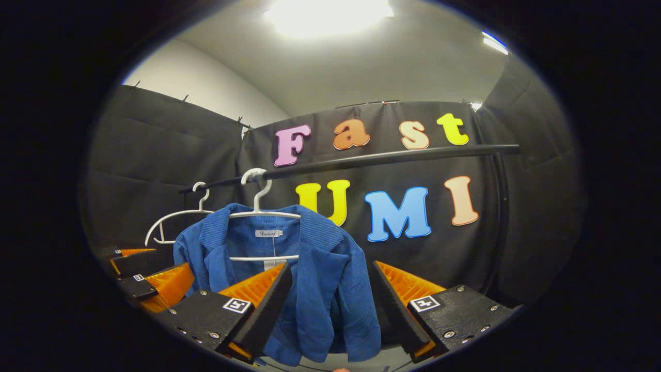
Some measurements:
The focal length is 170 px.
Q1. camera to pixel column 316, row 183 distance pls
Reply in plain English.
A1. Measured from the camera, pixel column 316, row 183 is 983 millimetres away.

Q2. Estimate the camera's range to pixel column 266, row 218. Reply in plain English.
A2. Pixel column 266, row 218 sits 311 millimetres from the camera.

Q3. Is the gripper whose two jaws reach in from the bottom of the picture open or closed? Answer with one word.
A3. Open

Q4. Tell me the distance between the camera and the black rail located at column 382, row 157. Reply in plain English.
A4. The black rail located at column 382, row 157 has a depth from the camera of 220 millimetres.

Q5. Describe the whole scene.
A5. A blue jacket hangs on a white hanger from a black rail, with another white hanger to its left. Behind it, colorful letters spelling "Fast UMI" are fixed to a black backdrop. Orange and black gripper jaws reach in from the bottom, and part of another similar device is visible at the left.

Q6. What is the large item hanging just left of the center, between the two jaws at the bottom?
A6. It is a blue jacket on a white hanger.

